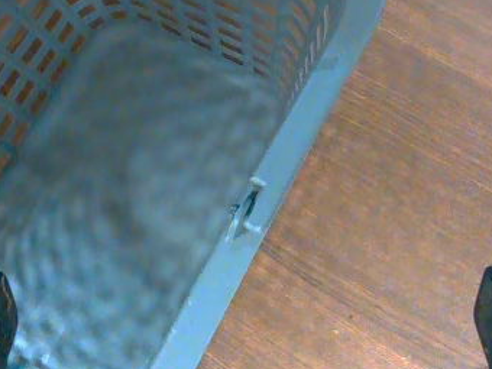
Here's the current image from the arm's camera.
how far r the fingers from the grey basket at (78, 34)
Answer in a sentence.
Answer:
The separation between the fingertips and the grey basket measures 443 mm.
